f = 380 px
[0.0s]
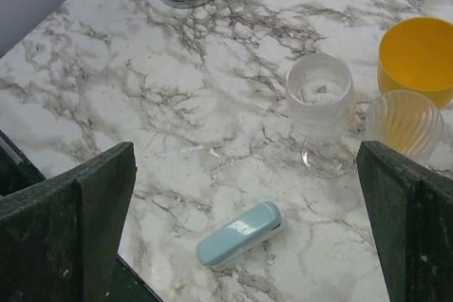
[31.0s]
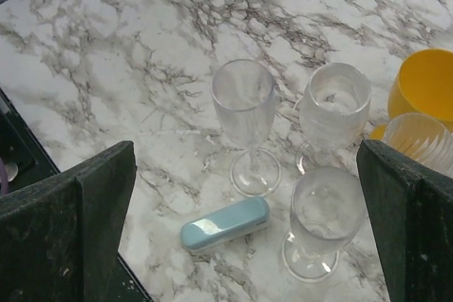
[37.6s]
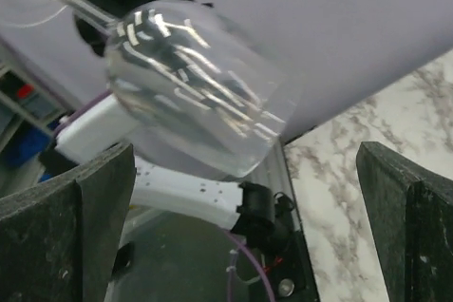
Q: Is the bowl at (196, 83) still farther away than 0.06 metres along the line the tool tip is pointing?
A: no
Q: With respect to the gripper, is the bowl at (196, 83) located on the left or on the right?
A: left
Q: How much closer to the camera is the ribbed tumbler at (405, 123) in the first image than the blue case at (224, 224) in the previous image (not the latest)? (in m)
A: 0.122 metres
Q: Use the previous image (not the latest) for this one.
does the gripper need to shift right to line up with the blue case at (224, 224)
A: no
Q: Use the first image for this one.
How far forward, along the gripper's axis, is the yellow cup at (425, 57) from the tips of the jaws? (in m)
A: 0.190 metres
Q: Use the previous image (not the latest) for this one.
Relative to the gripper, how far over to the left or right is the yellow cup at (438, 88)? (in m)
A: right 0.194 metres
